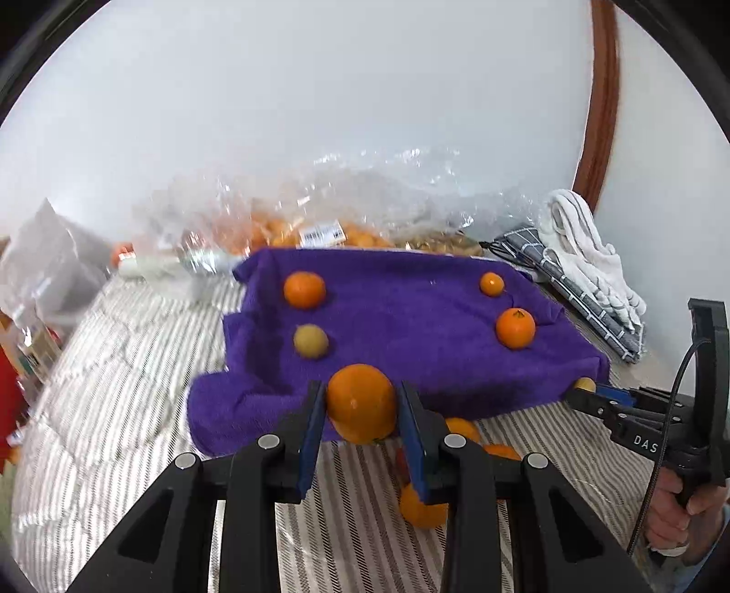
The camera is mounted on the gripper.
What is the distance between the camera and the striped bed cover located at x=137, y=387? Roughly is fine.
167 mm

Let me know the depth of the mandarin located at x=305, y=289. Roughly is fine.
254 mm

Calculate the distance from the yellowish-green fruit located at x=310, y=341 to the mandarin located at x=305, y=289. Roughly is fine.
67 mm

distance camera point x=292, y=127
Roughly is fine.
341 mm

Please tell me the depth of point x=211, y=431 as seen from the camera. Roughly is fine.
136 mm

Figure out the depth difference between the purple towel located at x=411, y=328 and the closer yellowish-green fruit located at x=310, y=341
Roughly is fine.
61 mm

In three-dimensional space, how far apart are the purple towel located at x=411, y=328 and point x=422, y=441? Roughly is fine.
195 mm

